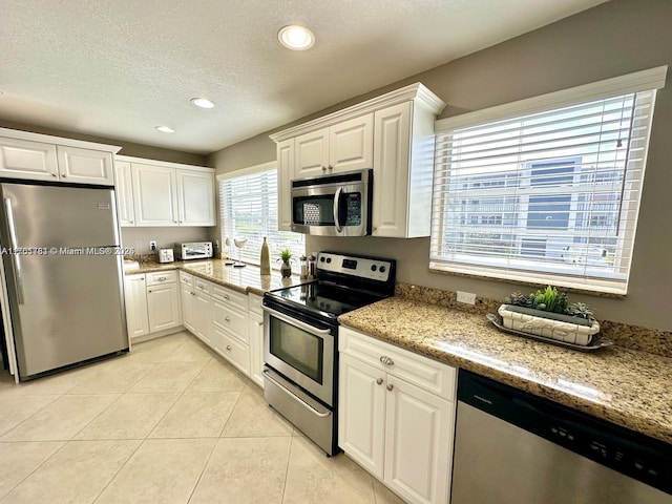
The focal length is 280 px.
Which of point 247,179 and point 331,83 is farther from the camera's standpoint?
point 247,179

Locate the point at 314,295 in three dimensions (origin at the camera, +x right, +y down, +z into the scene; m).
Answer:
(-0.16, 0.32, 2.06)

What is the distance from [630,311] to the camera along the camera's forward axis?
1281mm

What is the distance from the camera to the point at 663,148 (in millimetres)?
1190

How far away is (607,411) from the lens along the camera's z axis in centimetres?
85

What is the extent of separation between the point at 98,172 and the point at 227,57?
6.41ft

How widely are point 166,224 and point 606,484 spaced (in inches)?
169

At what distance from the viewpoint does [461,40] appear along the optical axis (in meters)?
1.54

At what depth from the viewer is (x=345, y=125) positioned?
6.23 feet

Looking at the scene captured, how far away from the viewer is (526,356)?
1.17 metres

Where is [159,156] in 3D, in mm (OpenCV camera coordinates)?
(-2405, -1291, 3781)

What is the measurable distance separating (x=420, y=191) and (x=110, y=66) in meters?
2.13

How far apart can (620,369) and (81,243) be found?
12.4 feet

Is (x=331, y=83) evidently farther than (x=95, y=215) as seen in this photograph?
No

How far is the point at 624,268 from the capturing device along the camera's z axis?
131 cm

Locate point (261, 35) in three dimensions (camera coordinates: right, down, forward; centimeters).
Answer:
(-40, -116, 149)

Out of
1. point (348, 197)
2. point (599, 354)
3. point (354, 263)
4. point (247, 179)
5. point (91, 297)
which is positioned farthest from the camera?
point (247, 179)

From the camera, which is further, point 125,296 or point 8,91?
point 125,296

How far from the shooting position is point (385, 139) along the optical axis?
1.72 m

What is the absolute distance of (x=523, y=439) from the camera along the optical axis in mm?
1031

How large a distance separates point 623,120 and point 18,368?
4.58m

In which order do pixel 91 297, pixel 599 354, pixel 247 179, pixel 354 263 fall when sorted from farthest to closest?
pixel 247 179 > pixel 91 297 > pixel 354 263 > pixel 599 354

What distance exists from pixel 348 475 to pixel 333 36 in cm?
250
